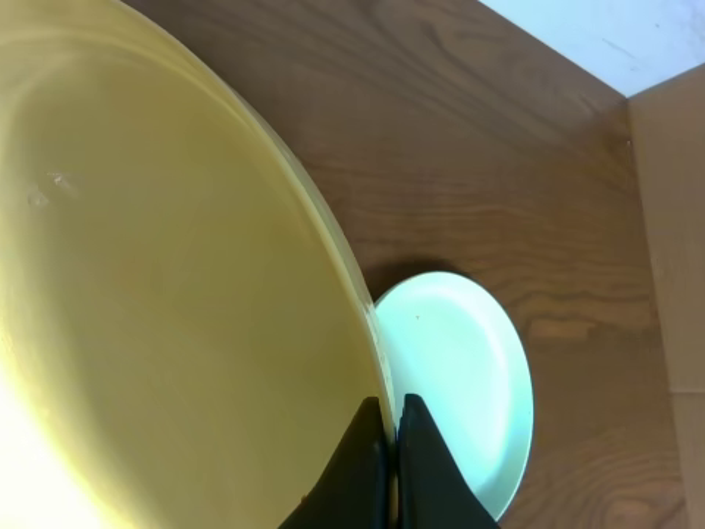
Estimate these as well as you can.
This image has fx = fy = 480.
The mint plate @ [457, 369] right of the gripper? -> Yes.
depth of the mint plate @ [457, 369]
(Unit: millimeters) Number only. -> 374
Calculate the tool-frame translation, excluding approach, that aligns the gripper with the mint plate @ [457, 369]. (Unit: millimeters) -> right: 54; down: 161
